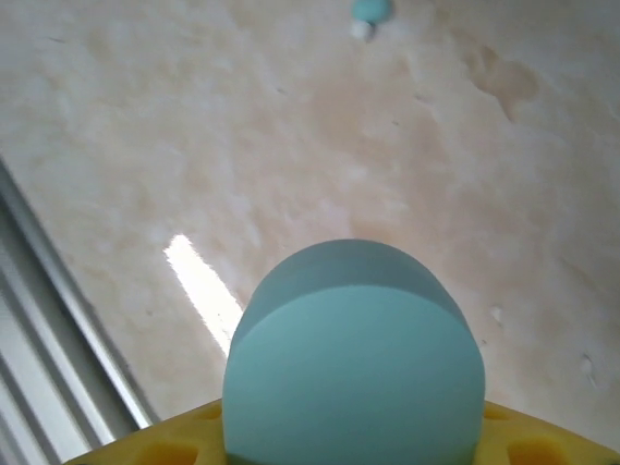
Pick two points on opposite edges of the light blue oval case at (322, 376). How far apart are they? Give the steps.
Physical span ≈ 3.6 cm
Edges: (225, 376), (483, 376)
Apparent span = 483 - 225 = 258 px
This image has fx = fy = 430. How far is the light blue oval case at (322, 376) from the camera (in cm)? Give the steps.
Distance = focal length * physical span / apparent span = 430 * 3.6 / 258 = 6.0 cm
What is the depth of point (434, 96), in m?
0.242
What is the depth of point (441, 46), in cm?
24.3
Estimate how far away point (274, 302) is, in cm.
6.1
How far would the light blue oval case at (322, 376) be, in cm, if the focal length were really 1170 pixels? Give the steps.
Distance = focal length * physical span / apparent span = 1170 * 3.6 / 258 = 16.3 cm
